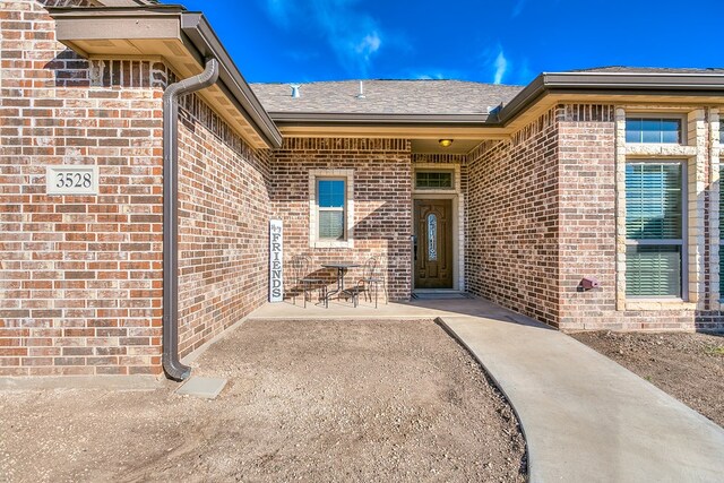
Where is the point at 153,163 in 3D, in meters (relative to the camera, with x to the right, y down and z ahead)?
(-1.99, -0.74, 3.10)

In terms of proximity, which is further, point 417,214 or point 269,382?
point 417,214

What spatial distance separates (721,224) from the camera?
4676 millimetres

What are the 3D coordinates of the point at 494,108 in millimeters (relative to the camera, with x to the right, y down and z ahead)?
(2467, -2477, 6047)

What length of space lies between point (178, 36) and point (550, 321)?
5536mm

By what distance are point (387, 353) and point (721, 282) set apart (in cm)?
504

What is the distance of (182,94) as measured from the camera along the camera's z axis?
126 inches

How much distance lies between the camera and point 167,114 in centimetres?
310

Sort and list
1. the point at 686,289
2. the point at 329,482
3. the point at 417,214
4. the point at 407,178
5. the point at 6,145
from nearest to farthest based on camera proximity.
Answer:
the point at 329,482, the point at 6,145, the point at 686,289, the point at 407,178, the point at 417,214

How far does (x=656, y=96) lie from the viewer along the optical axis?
4.39 meters

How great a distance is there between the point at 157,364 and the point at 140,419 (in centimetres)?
62

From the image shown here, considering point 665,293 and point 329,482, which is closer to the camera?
point 329,482

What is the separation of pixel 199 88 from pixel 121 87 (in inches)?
26.9

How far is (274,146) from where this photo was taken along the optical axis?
6051mm

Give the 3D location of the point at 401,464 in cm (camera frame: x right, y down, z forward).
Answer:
(25, 140, 205)

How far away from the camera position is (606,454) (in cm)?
210

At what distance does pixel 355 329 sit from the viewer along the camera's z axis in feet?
15.6

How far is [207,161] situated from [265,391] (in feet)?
9.09

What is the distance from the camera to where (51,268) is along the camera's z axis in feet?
9.95

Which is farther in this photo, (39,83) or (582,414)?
(39,83)

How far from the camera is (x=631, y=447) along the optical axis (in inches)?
85.7

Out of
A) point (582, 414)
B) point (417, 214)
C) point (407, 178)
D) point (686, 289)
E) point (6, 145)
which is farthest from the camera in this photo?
point (417, 214)

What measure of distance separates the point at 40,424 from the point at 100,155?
2.28m
